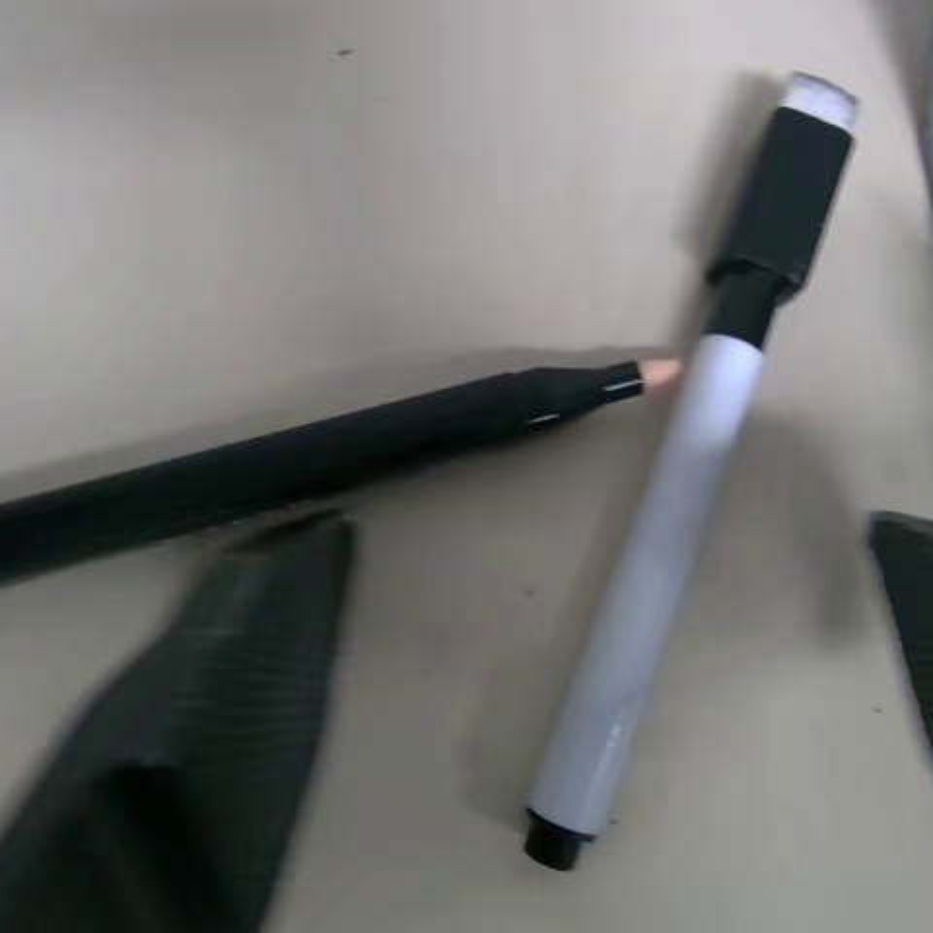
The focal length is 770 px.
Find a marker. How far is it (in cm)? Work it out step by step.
Location: (762, 267)
Edge pixels: (542, 864), (829, 83)
Apparent size = √((829 − 542)² + (864 − 83)²) = 832 px
Real size ≈ 12.2 cm
Distance = focal length × real size ÷ apparent size = 770 × 12.2 ÷ 832 = 11.3 cm
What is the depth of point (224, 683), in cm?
6.4
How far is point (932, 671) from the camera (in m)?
0.086
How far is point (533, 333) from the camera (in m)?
0.114
